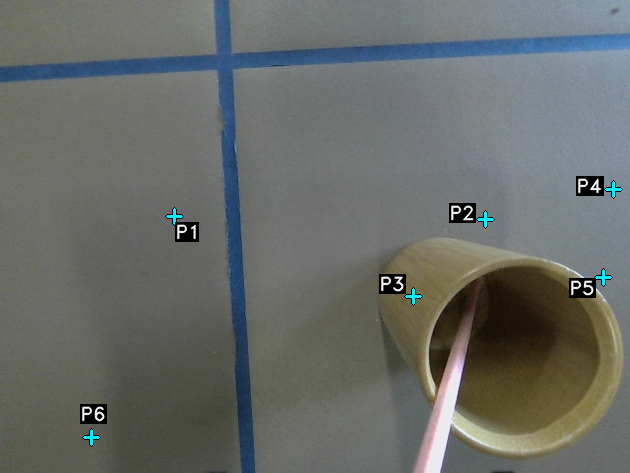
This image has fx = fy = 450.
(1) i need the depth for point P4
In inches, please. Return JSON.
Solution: {"result_in": 12.1}
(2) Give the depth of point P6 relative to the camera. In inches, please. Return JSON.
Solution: {"result_in": 12.4}
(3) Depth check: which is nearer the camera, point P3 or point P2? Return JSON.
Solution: {"result": "point P3"}
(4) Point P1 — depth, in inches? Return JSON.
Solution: {"result_in": 12.0}
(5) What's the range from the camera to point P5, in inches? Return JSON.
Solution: {"result_in": 12.2}
